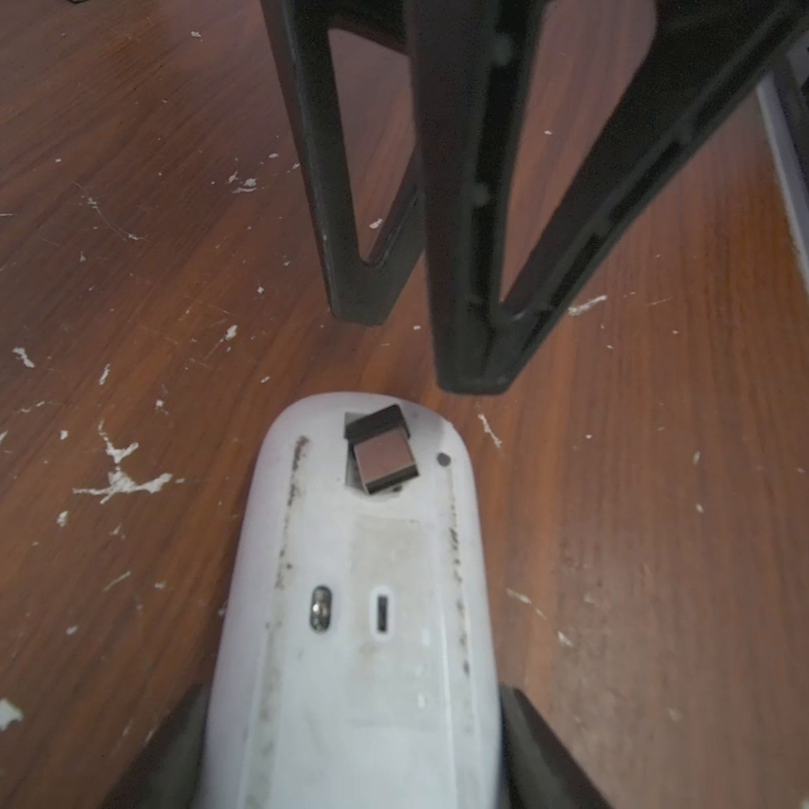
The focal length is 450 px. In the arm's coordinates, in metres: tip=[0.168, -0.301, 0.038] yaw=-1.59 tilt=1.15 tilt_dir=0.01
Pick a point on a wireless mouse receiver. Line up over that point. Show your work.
Wireless mouse receiver: at (381, 450)
Going straight down, the gripper lands at: (353, 691)
Gap right in the image ≈ 0.008 m
Gap up in the image ≈ 0.047 m
Image right, in the arm's axes = (cos(yaw), sin(yaw)) = (cos(-1.59), sin(-1.59)) = (-0.019, -1.000)
Image up, in the arm's axes = (-sin(yaw), cos(yaw)) = (1.000, -0.019)
Move = gap right × image right + gap up × image up = 0.008 × (-0.019, -1.000) + 0.047 × (1.000, -0.019) = (0.047, -0.009) m
Target = tip + move = (0.168, -0.301) + (0.047, -0.009) = (0.215, -0.310) m
Distance to move = √(0.047² + (-0.009)²) = 0.048 m
Lined up already (within 0.02 m)? 0.048 ≥ 0.02, so no
